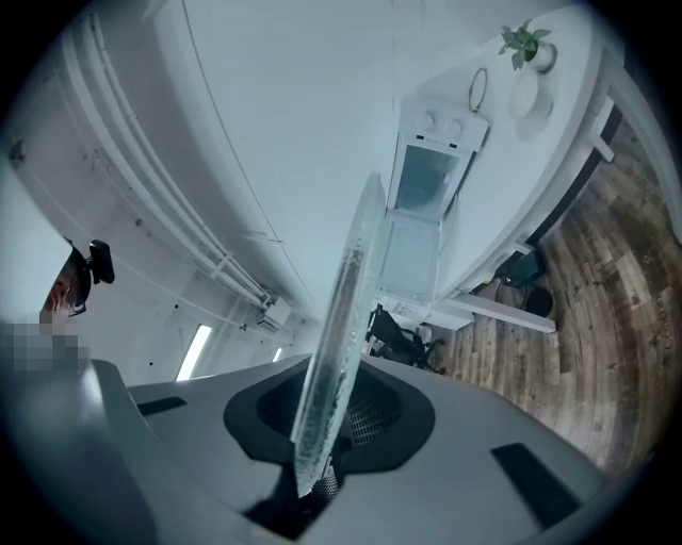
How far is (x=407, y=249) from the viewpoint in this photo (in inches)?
23.10

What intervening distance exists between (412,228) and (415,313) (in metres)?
1.11

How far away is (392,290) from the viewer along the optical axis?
0.54 meters

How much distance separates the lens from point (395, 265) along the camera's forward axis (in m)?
0.57

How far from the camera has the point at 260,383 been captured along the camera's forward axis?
61 mm

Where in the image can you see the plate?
(341, 319)

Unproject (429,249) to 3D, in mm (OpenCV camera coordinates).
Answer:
(358, -92, 572)

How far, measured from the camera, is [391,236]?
0.62 meters

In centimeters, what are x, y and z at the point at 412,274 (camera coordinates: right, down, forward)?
(26.9, 0.3, 54.6)

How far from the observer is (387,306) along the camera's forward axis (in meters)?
1.54

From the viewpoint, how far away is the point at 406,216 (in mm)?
646

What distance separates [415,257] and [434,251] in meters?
0.09

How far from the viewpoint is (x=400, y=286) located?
53.6 centimetres
